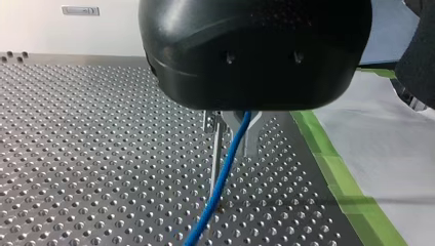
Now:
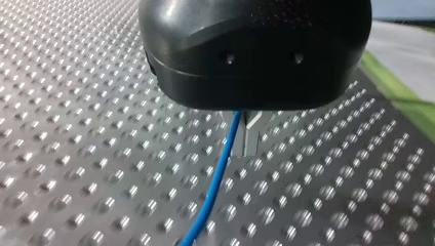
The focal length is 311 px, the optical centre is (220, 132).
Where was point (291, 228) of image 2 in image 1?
out of view
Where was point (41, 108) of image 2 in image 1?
out of view
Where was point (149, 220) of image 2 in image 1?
out of view
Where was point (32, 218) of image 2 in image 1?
out of view
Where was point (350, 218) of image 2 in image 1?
out of view
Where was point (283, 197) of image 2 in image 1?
out of view
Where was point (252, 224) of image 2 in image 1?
out of view
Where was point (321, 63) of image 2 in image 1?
on the gripper
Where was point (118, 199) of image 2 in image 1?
out of view
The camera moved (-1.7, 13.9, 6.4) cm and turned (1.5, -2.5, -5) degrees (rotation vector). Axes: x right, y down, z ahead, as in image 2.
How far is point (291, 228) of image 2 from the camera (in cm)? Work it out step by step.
Match in image 1: out of view, so can't triangulate
Depth ≈ 15.5 cm
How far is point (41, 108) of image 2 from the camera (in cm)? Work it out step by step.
Match in image 1: out of view, so can't triangulate
Depth ≈ 21.2 cm
